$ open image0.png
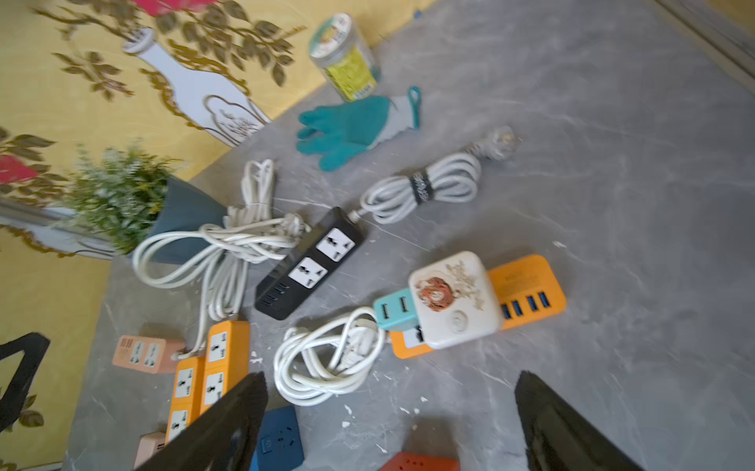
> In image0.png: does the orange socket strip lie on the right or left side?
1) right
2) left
1
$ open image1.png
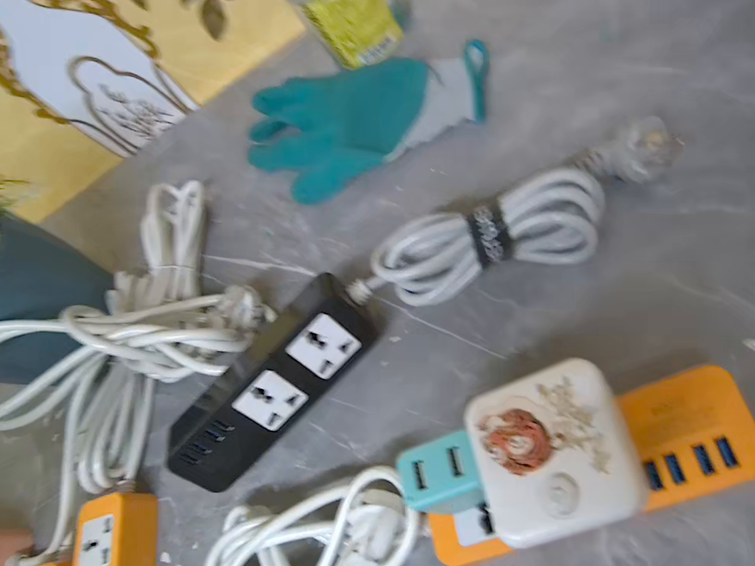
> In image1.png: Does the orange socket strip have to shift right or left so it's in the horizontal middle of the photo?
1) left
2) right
1
